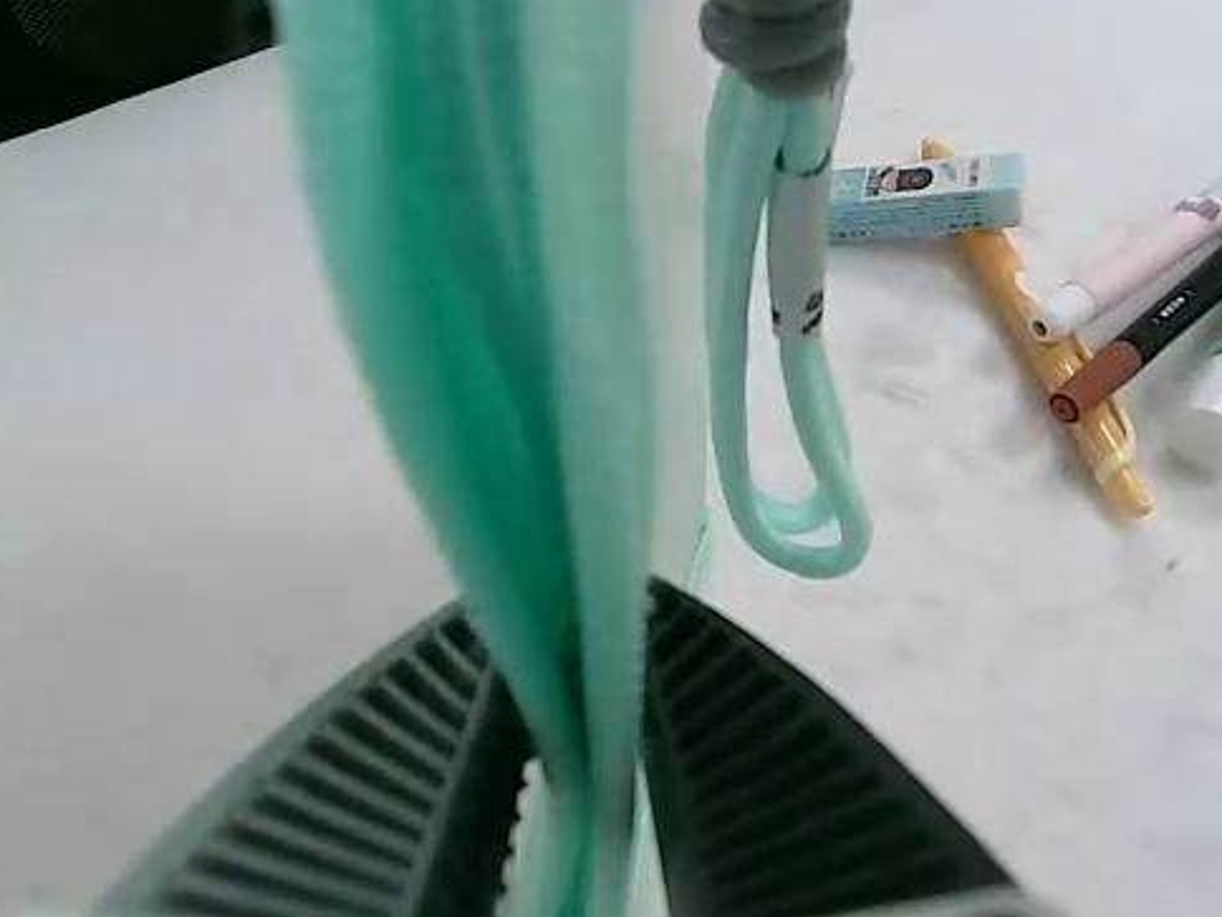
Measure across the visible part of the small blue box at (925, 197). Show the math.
True size ≈ 2.2 cm
Opposite edges: (921, 160), (930, 238)
Size in pixels = √((930 − 921)² + (238 − 160)²) = 79 px
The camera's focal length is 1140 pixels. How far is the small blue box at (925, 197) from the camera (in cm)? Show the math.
Distance from the camera = focal length × true size / size in pixels = 1140 × 2.2 / 79 = 31.7 cm
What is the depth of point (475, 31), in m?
0.09
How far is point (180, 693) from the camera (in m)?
0.26
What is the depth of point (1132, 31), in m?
0.39
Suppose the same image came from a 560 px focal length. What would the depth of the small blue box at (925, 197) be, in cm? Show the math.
Distance from the camera = focal length × true size / size in pixels = 560 × 2.2 / 79 = 15.6 cm
